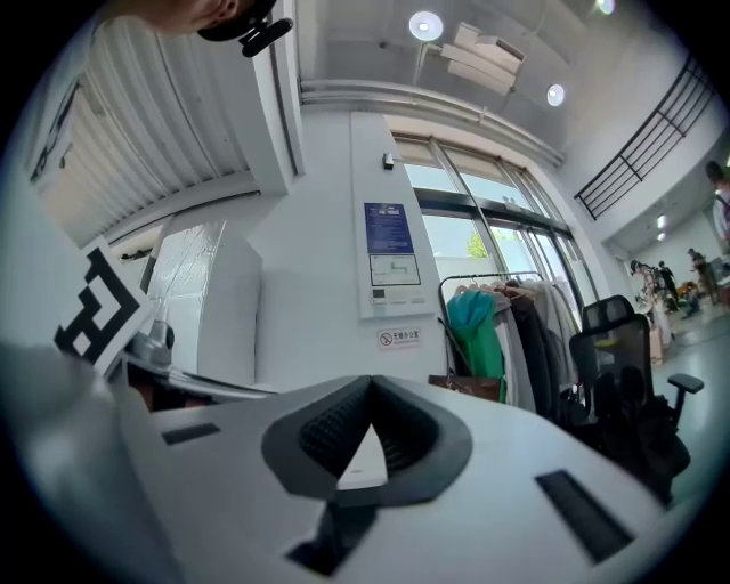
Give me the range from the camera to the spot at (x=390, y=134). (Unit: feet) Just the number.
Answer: 5.8
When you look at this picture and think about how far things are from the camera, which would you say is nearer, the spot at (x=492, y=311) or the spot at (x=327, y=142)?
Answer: spot at (x=492, y=311)
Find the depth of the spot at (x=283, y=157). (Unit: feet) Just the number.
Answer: 3.4
